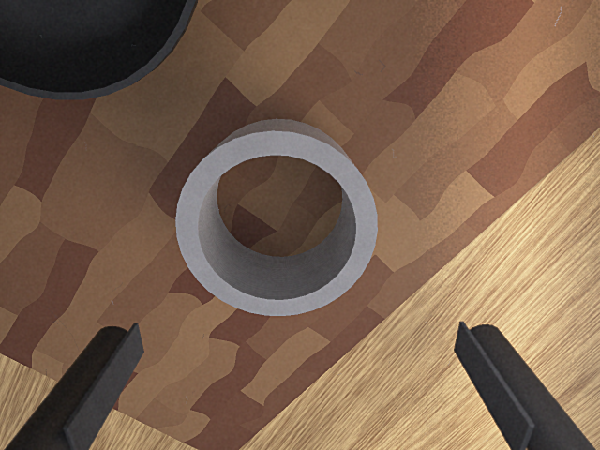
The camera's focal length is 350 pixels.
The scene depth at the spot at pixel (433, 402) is 0.284 m.
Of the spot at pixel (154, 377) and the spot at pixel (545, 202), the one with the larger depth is the spot at pixel (154, 377).
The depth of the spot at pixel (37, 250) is 0.221 m.
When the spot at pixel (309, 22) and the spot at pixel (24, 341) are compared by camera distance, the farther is the spot at pixel (24, 341).
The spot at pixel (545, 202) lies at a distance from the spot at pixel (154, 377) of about 0.297 m.
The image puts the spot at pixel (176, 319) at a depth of 0.244 m.
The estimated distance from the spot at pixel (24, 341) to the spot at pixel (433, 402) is 0.312 m.
